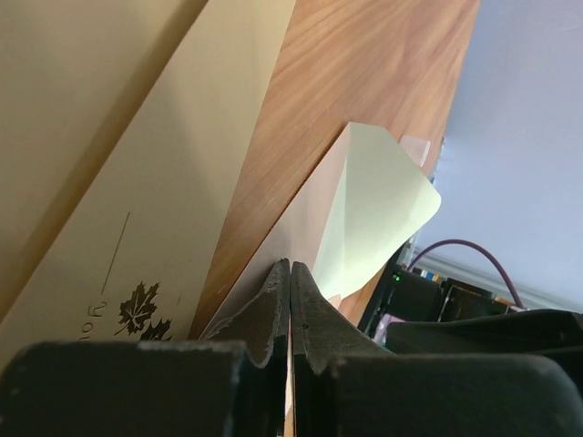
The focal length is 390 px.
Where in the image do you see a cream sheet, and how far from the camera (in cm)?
(137,309), 8.2 cm

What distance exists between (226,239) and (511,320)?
5.46 inches

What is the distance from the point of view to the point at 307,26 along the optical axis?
0.109 metres

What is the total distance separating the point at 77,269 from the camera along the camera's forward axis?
0.211 feet

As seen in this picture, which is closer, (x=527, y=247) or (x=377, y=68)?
(x=377, y=68)

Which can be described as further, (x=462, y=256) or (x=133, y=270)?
(x=462, y=256)

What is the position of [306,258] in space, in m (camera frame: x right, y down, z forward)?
(0.007, 0.018, 0.180)

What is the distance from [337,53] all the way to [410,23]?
0.101 metres

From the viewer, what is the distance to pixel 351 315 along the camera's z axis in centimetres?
36.6

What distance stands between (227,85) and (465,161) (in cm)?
69.4

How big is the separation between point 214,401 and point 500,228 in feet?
2.700

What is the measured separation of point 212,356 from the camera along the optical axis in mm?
33

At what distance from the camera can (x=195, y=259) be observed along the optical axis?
3.78 inches

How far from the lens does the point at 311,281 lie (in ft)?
0.390

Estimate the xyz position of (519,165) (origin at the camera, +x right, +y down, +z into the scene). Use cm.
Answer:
(38.1, -8.9, 65.1)

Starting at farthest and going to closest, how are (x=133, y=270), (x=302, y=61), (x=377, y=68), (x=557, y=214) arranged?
1. (x=557, y=214)
2. (x=377, y=68)
3. (x=302, y=61)
4. (x=133, y=270)

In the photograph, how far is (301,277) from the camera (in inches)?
4.78

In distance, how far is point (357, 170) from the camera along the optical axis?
0.191 metres
